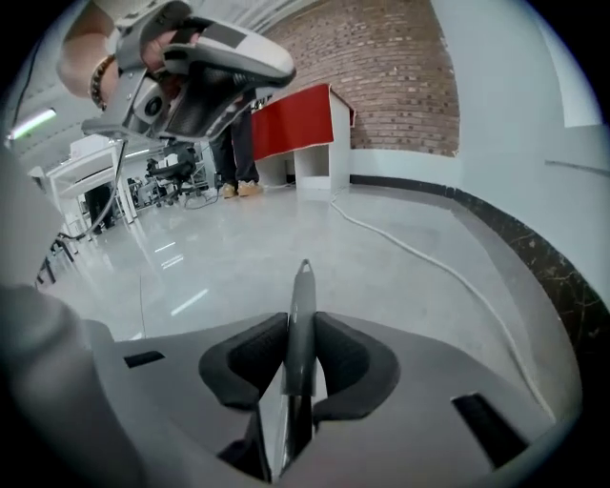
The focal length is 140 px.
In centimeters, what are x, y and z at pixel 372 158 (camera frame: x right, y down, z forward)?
(70.3, -78.7, 123.0)

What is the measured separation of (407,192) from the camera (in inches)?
39.61

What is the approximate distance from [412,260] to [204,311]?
364mm

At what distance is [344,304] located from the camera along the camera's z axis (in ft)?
0.57

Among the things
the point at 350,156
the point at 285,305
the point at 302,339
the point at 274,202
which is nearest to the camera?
the point at 302,339

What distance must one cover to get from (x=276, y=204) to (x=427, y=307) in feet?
2.28

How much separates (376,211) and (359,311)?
0.47 metres

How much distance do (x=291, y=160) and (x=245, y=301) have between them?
6.228ft

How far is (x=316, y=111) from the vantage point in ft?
2.57

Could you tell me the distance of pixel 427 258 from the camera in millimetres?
232

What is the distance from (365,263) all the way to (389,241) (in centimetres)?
11.9

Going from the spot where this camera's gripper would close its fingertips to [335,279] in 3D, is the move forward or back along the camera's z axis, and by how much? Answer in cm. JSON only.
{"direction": "forward", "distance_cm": 11.2}

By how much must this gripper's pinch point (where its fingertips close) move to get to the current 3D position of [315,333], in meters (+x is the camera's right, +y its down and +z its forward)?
(0.018, 0.018, -0.010)

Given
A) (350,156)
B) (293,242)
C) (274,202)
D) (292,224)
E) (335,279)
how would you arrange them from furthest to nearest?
1. (350,156)
2. (274,202)
3. (292,224)
4. (293,242)
5. (335,279)

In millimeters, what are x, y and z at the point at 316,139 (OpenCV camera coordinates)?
(112, -690, 888)

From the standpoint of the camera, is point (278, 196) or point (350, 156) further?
point (350, 156)

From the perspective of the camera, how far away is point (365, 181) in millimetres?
1343

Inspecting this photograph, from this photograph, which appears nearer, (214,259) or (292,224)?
(214,259)

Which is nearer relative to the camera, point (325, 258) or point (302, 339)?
point (302, 339)

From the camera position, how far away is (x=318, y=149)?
1.32 meters

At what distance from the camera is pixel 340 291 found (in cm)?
19.6

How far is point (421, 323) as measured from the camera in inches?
5.09

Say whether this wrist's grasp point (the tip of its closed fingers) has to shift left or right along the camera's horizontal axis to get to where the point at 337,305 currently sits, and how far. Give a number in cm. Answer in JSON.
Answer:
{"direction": "right", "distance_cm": 5.5}

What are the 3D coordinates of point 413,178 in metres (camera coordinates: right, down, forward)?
(1.026, -0.547, 1.065)

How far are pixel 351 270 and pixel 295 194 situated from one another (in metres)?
0.79

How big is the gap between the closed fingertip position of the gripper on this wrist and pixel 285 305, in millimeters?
82

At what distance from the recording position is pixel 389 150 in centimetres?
110.6
